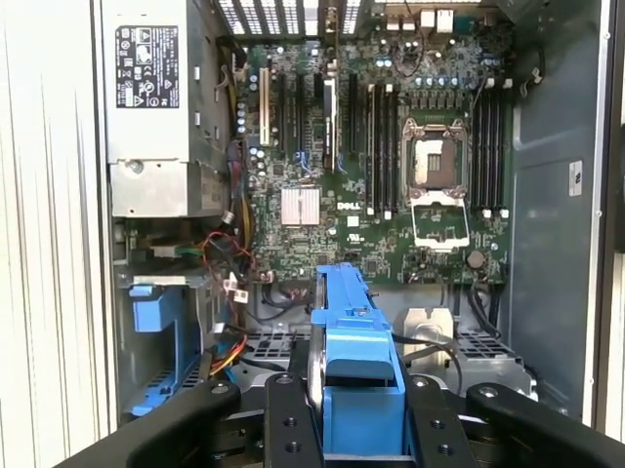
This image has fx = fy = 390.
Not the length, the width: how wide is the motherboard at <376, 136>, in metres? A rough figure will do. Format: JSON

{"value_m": 0.31}

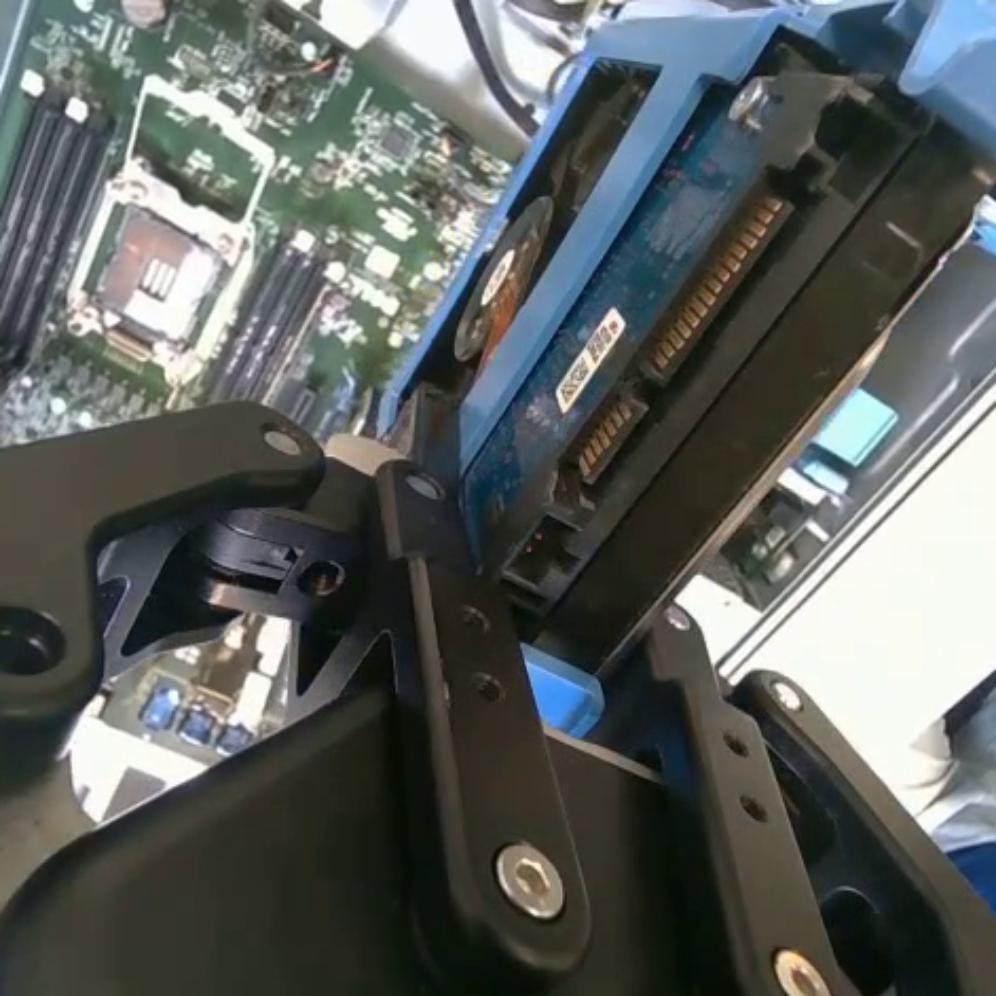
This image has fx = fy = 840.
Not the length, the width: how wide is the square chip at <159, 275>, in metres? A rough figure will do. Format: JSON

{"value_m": 0.05}

